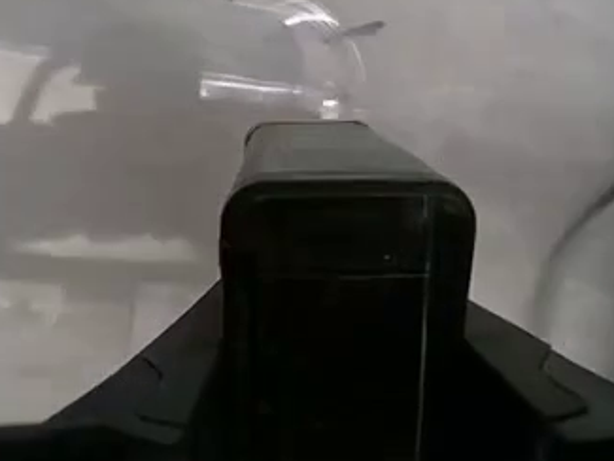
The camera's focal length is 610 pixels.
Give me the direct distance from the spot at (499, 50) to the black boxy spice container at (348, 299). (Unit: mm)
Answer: 146 millimeters
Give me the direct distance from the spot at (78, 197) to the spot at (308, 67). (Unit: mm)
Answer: 76 millimeters
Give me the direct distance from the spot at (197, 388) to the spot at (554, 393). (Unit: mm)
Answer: 38 millimeters
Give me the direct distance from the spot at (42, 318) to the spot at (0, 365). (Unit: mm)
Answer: 18 millimeters
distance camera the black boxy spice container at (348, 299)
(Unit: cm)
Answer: 7.4 centimeters
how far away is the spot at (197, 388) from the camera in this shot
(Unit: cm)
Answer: 6.6 centimeters
